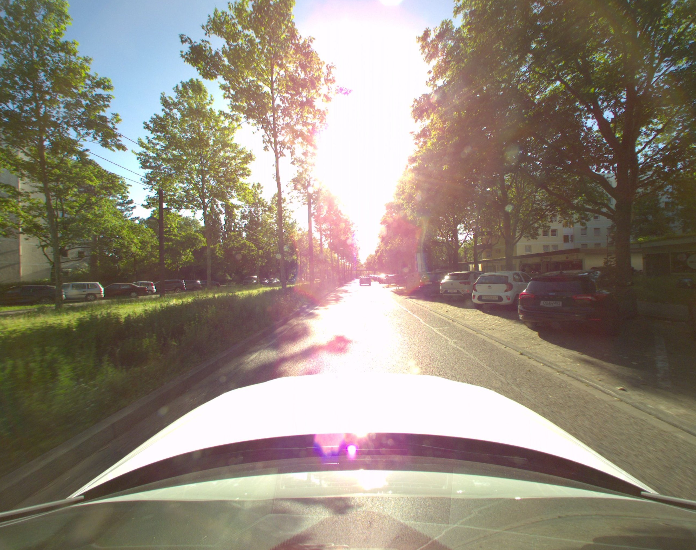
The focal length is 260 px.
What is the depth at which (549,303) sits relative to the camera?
5.85 m

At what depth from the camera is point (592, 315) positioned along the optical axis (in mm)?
5355

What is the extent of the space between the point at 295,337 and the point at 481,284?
7.63 meters

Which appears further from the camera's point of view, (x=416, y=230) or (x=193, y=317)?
(x=416, y=230)

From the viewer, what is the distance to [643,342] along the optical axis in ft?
16.7

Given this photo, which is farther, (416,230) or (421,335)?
(416,230)

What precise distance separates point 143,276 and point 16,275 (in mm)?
12370

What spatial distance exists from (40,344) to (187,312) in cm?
383

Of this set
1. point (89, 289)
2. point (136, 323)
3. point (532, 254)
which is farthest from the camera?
point (532, 254)

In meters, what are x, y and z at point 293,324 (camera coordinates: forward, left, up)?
(8.39, 1.71, -1.55)

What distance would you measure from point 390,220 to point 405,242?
9.51m

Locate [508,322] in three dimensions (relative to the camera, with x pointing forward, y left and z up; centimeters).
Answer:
(774, -479, -139)

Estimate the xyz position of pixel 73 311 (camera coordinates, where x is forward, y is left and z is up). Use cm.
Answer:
(1214, 1239, -164)

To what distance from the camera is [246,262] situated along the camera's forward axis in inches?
2136

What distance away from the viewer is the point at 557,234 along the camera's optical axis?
4771cm

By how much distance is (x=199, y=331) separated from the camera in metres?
5.48

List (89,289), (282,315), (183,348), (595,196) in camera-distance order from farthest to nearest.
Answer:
1. (89,289)
2. (595,196)
3. (282,315)
4. (183,348)

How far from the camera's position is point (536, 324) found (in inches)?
274

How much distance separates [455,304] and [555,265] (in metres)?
34.3

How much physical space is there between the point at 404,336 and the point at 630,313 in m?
6.37

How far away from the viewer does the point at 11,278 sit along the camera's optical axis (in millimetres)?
32521

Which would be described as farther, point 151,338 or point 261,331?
point 261,331

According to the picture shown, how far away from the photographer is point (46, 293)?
778 inches
